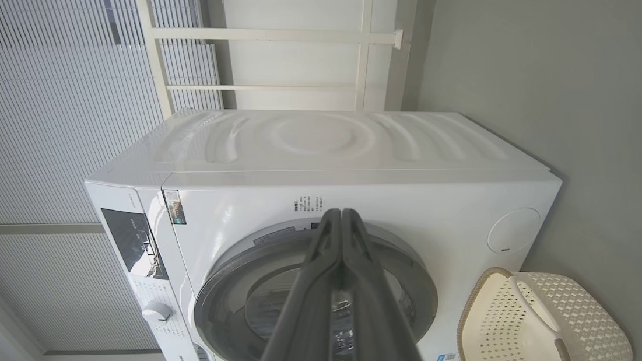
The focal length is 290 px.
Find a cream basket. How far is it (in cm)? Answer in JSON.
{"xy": [596, 323], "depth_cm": 36.8}
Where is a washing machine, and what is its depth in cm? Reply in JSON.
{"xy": [369, 194], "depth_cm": 43.6}
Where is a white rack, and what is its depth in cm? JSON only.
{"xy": [287, 37], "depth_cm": 103.2}
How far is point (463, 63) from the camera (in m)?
0.805
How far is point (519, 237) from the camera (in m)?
0.491
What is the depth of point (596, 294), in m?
0.428
